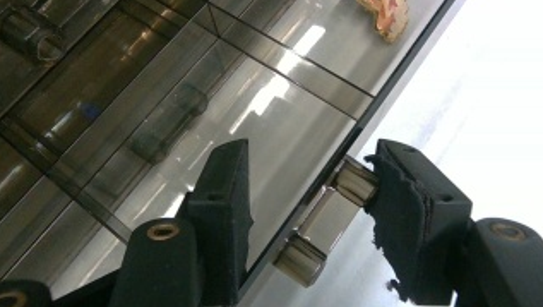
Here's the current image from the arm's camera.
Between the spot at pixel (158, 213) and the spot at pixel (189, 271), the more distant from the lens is the spot at pixel (158, 213).
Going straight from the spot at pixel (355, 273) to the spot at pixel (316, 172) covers 1.7 in.
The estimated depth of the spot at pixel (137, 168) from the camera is 6.0 in.
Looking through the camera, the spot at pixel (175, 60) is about 5.4 in away.
